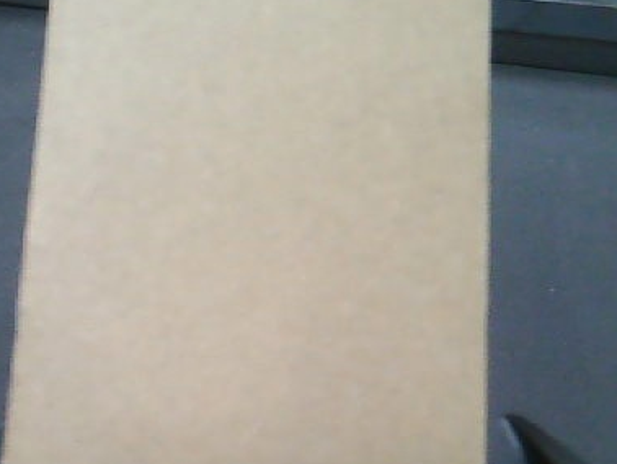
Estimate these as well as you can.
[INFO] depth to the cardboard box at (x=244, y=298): 8.9 centimeters
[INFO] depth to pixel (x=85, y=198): 8.9 centimeters
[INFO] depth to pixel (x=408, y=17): 9.7 centimeters
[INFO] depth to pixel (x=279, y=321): 8.9 centimeters
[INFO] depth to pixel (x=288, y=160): 9.2 centimeters
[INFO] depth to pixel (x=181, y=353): 8.7 centimeters
